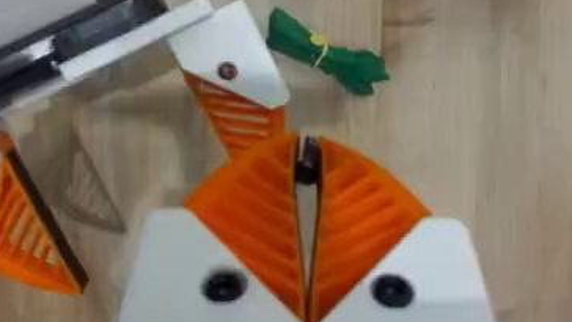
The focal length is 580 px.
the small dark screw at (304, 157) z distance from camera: 187mm.
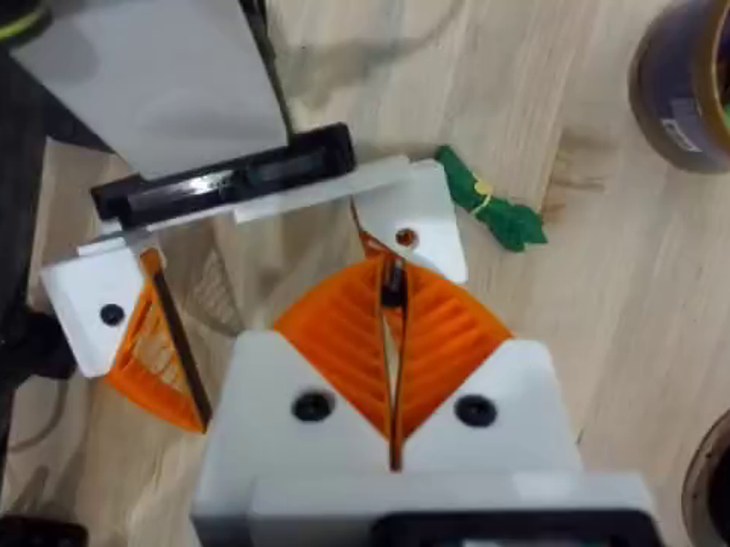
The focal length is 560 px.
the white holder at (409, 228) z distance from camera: 236mm.
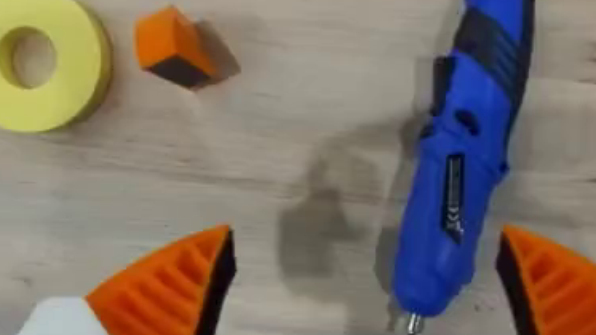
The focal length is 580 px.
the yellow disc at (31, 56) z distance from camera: 383mm.
